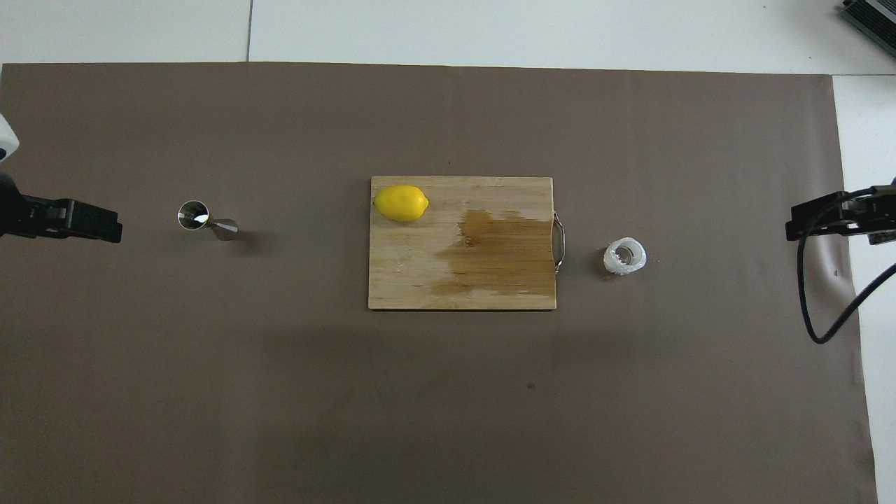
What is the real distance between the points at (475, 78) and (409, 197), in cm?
29.4
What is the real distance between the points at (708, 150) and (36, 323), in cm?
127.1
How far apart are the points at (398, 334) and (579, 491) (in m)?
0.413
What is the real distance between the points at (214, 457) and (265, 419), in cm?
10.0
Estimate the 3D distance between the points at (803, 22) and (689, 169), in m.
0.405
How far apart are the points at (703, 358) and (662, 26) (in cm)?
64.6
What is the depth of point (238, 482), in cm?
81.7
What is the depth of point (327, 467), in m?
0.822
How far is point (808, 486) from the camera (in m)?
0.830
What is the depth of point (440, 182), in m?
0.882
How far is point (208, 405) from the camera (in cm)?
82.5
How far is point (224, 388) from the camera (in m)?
0.835
